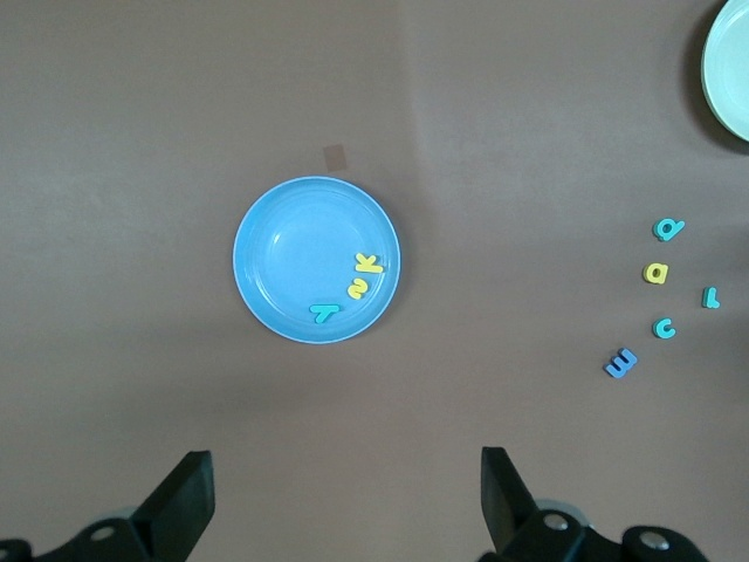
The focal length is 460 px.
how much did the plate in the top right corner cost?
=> Can't tell from the photo.
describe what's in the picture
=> A gripper's two black fingers reach over a grey-brown surface with a blue plate holding a few colourful letters, more loose letters to the right, and part of a pale aqua plate in the top right corner.
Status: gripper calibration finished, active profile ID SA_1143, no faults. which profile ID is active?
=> The active profile ID is SA_1143.
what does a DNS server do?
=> It translates domain names into IP addresses so computers can find each other.
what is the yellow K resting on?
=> The blue plate.
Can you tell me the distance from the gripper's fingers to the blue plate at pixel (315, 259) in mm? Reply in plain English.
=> The straight-line distance between the gripper tips and the blue plate at pixel (315, 259) is 407 millimeters.
